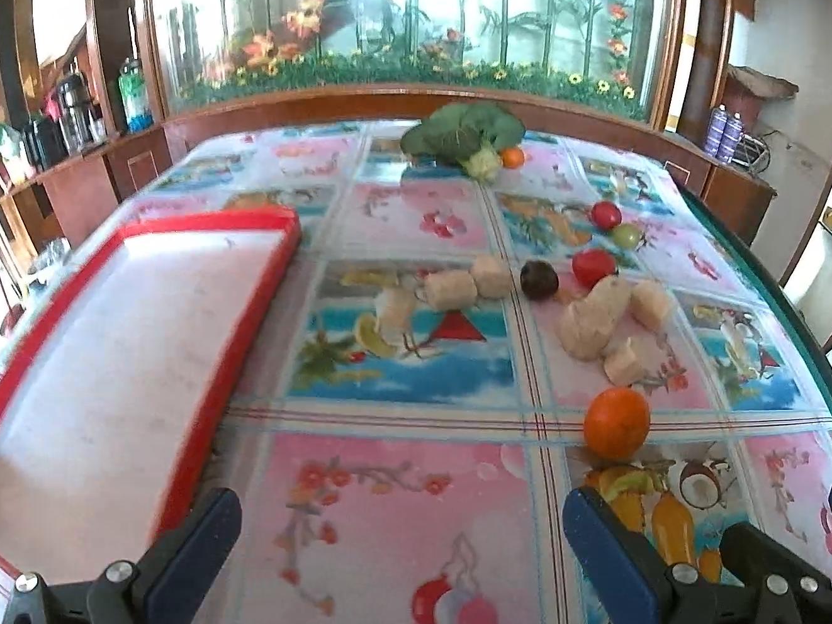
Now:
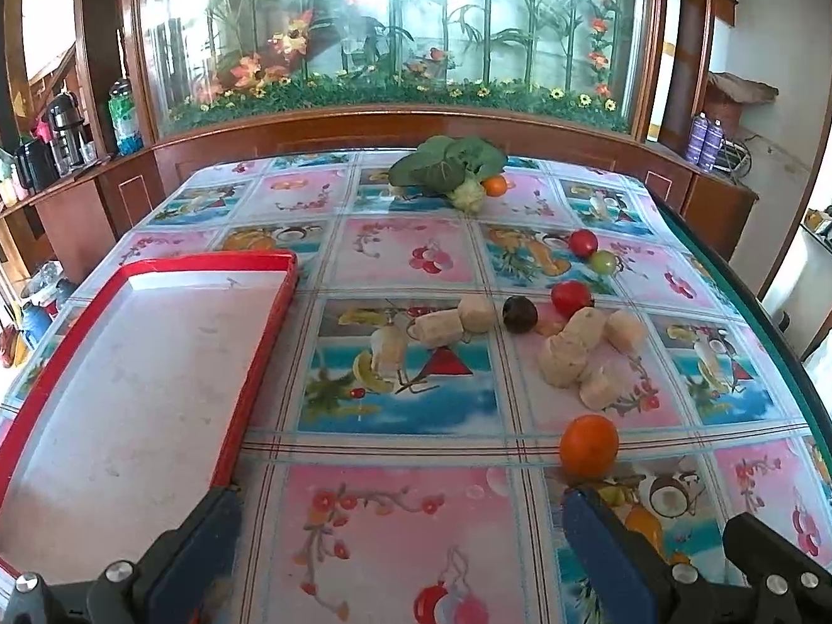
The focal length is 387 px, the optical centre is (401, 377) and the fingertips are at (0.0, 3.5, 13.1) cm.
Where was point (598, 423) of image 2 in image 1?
[627, 397]
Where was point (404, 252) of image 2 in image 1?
[415, 216]
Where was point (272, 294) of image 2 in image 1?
[270, 253]
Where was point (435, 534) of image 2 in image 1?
[439, 519]
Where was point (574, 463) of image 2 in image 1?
[600, 442]
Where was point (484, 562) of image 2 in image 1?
[494, 553]
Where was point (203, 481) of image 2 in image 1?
[179, 450]
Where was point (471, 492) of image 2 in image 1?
[482, 471]
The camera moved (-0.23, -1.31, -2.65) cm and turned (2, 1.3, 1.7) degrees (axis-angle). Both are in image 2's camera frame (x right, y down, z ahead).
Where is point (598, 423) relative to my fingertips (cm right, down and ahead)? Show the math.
Same point in image 1: (627, 397)
Lens distortion: too large to triangulate
Estimated depth ~ 19.0 cm
Right of the camera ~ 10.7 cm
Down from the camera ~ 2.5 cm
From the fingertips = (right, down, depth) - fingertips = (10.7, 2.5, 19.0) - (0.0, 3.5, 13.1) = (10.7, -1.0, 5.9) cm
Between the fingers? no
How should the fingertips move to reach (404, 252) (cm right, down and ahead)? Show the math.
Same point in image 1: (415, 216)
Lens distortion: too large to triangulate
Estimated depth ~ 35.3 cm
Right of the camera ~ 0.3 cm
Down from the camera ~ -11.8 cm
From the fingertips = (right, down, depth) - fingertips = (0.3, -11.8, 35.3) - (0.0, 3.5, 13.1) = (0.3, -15.3, 22.2) cm
Between the fingers? no
